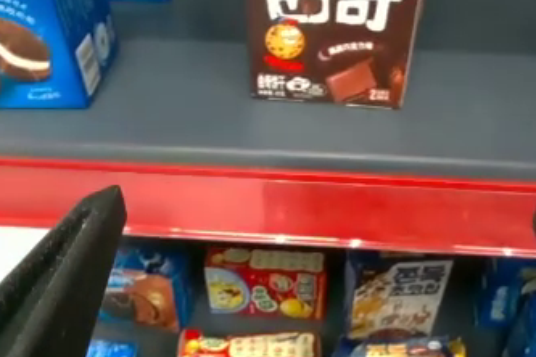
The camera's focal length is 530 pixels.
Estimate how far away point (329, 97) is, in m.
0.305
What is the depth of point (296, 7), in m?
0.272
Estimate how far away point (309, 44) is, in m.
0.285
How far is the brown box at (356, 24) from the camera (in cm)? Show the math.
True size ≈ 8.8 cm
Edge pixels: (248, 24), (416, 24)
Size in the image = 416 - 248 = 168 px
Depth = focal length · true size / size in the image = 530 · 8.8 / 168 = 27.8 cm
